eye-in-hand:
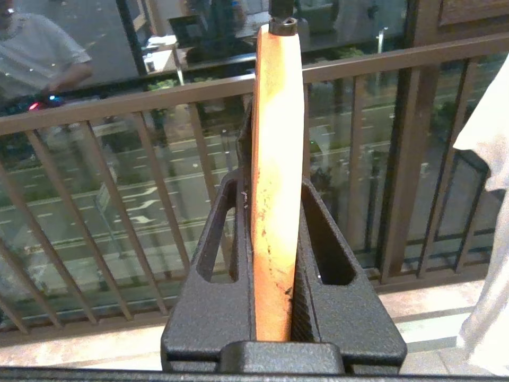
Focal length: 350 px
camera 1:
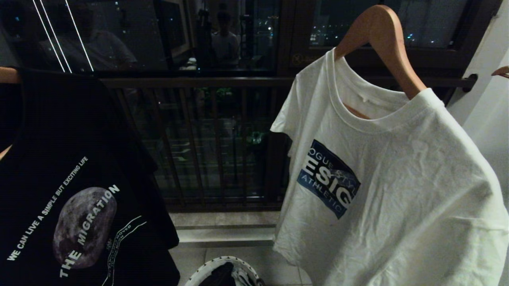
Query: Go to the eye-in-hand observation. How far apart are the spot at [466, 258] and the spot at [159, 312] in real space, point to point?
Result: My estimate is 105.4 centimeters.
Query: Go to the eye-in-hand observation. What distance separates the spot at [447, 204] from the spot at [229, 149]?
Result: That's roughly 66.2 centimeters.
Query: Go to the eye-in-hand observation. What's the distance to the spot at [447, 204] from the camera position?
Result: It's about 102.7 centimeters away.
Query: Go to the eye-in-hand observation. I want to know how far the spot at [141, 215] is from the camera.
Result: It's about 92.7 centimeters away.
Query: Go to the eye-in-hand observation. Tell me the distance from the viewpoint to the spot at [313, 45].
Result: Depth: 79.1 centimeters.
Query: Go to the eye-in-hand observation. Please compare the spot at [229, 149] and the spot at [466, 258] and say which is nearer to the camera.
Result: The spot at [229, 149] is closest.
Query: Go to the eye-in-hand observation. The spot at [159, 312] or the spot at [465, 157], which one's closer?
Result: Going with the spot at [465, 157].
